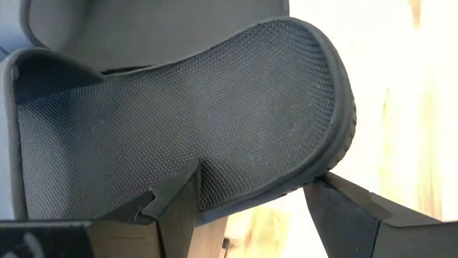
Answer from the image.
1. Need the left-right offset of the grey slide at (x=244, y=107) wrt the fingertips.
That's 4 millimetres to the left.
2. What is the forward (approach-axis) distance from the jaw tips to the grey slide at (x=244, y=107)?
10 millimetres ahead.
3. Self-check: in my camera frame, up or down to aim at the grey slide at (x=244, y=107)?
It's up.
